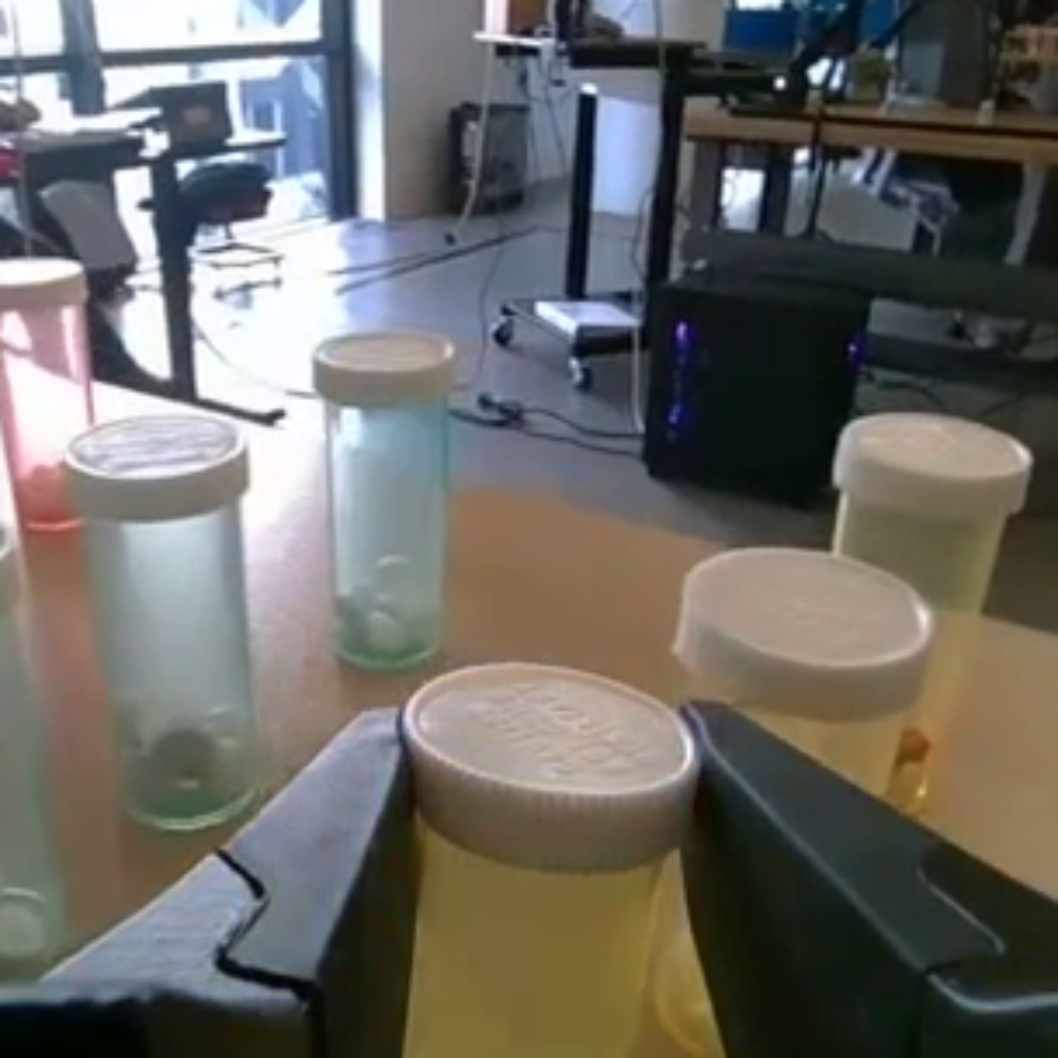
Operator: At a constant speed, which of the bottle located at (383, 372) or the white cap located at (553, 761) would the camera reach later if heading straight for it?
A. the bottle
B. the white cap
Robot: A
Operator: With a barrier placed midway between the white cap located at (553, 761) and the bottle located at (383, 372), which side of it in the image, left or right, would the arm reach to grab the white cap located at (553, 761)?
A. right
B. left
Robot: A
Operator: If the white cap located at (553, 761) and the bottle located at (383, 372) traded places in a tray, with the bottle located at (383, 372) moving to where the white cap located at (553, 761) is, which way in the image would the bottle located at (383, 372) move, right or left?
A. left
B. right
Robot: B
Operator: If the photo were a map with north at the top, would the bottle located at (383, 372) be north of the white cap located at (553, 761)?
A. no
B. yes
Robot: B
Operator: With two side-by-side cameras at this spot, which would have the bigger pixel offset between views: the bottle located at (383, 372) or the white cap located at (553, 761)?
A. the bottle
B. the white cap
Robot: B
